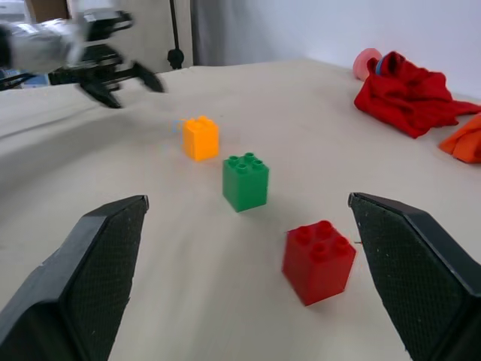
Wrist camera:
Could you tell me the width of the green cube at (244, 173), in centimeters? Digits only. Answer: 4
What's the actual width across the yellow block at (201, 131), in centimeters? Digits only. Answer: 4
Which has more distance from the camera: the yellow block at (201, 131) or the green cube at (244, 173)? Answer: yellow block
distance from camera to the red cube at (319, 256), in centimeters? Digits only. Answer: 17
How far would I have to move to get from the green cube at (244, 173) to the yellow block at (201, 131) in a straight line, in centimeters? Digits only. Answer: 10
